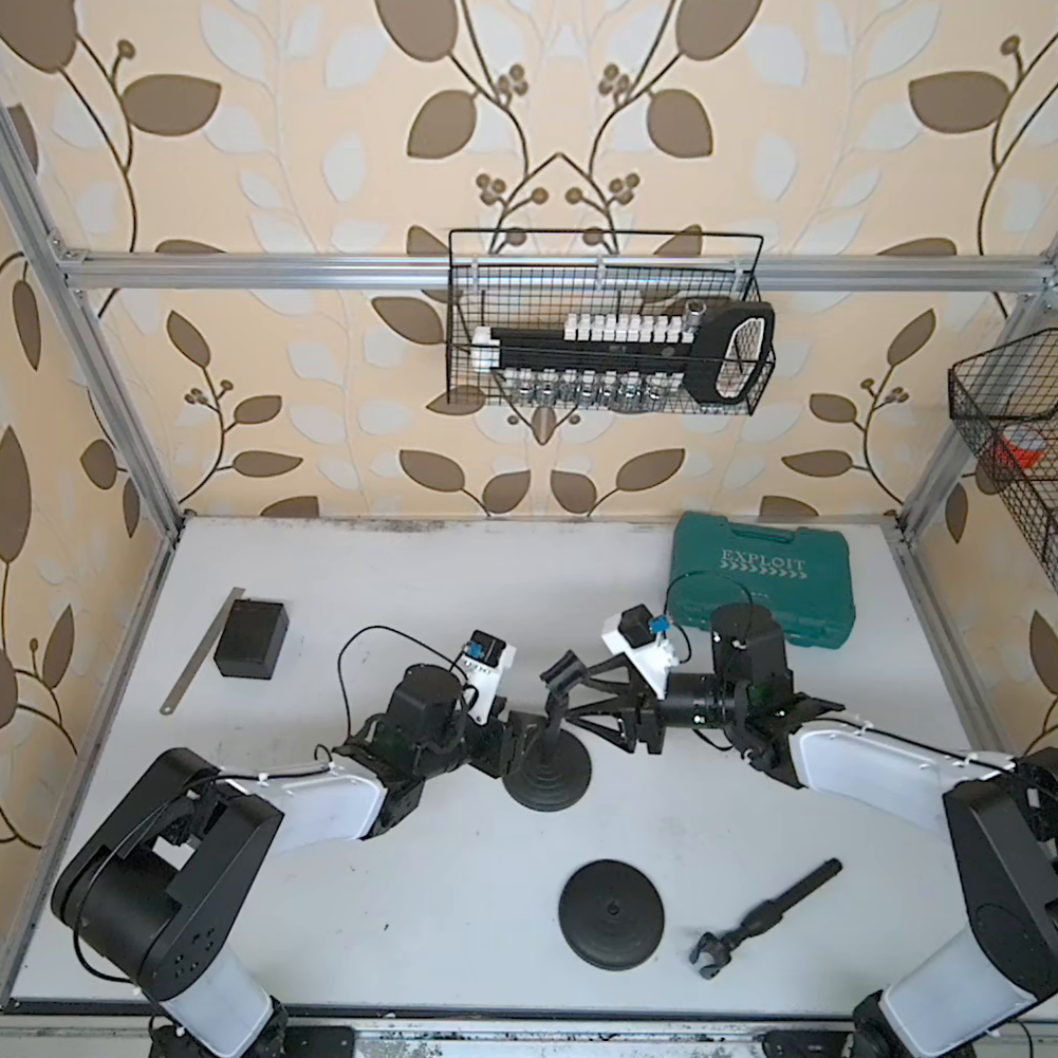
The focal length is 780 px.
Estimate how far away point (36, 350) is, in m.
0.94
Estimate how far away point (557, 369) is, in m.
0.87
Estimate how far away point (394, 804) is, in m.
0.69
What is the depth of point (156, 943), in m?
0.45
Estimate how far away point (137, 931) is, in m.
0.45
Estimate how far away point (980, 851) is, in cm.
47.6
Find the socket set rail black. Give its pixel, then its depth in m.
(590, 359), 0.856 m
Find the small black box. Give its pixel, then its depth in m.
(251, 646), 1.028 m
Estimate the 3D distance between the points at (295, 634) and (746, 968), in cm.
69.9
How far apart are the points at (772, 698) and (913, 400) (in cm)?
61.9
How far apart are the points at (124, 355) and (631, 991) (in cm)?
100.3
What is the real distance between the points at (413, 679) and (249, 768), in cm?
22.0
